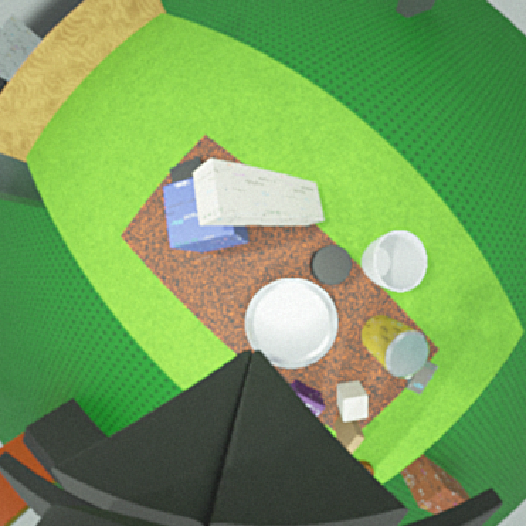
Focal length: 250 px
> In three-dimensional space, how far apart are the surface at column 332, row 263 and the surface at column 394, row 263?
4.5 inches
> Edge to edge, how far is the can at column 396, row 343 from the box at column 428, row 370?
3.1 inches
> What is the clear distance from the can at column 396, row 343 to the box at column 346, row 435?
4.7 inches
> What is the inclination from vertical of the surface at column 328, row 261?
90°
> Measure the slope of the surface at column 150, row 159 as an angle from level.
0°
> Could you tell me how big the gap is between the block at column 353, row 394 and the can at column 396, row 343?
2.4 inches
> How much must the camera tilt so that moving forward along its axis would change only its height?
5°
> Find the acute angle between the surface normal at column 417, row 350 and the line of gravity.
0°
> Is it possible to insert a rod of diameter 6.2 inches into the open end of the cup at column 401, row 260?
No
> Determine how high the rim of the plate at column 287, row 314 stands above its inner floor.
0.4 inches
